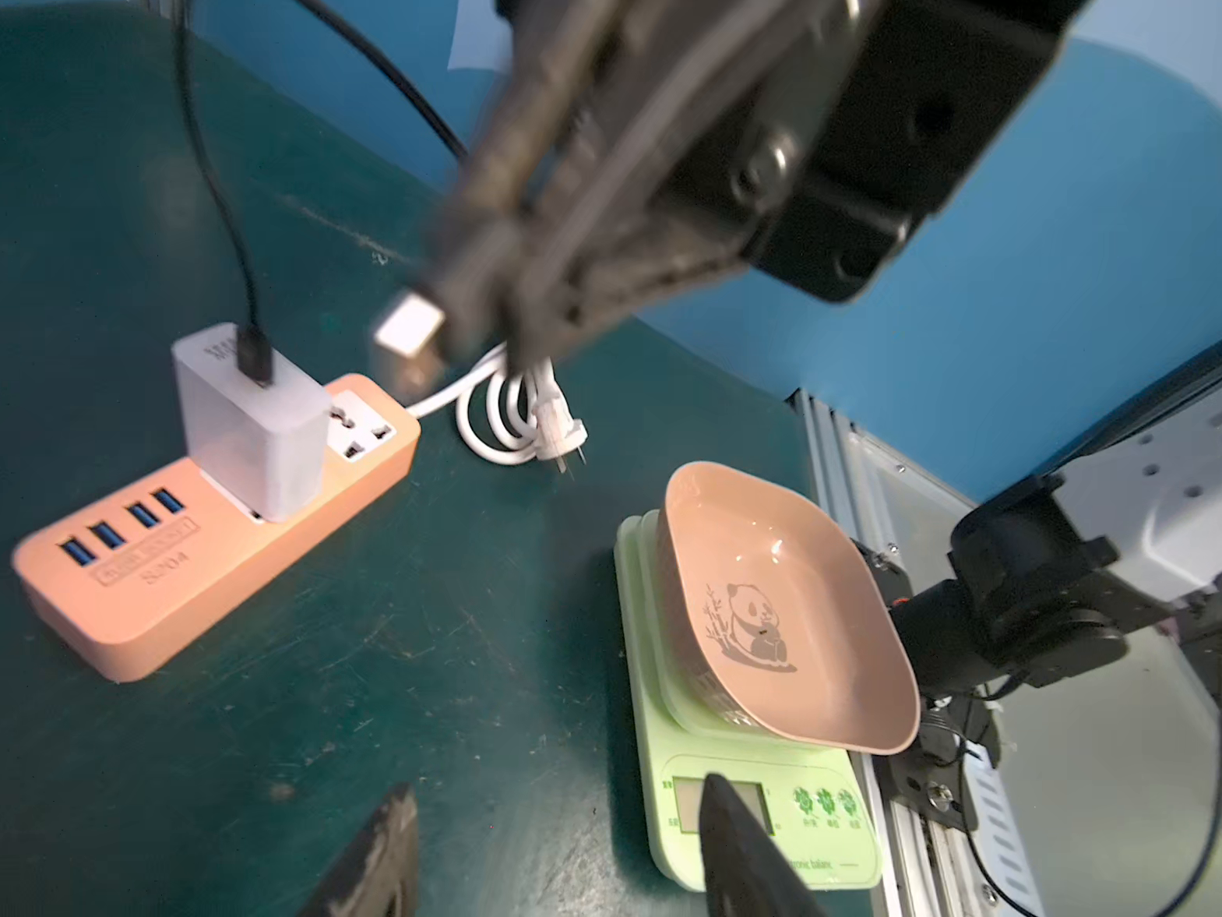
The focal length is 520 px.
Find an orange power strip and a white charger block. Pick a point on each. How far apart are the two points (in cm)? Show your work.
Orange power strip: at (209, 550), depth ≈ 18.9 cm
White charger block: at (249, 419), depth ≈ 17.7 cm
Difference across the image ≈ 4.8 cm
Depth difference = 18.9 - 17.7 = 1.2 cm
Total distance = √(difference across the image² + depth difference²) = √(4.8² + 1.2²) = 4.9 cm
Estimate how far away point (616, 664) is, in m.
0.27
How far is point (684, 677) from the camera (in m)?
0.24
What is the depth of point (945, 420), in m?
0.56
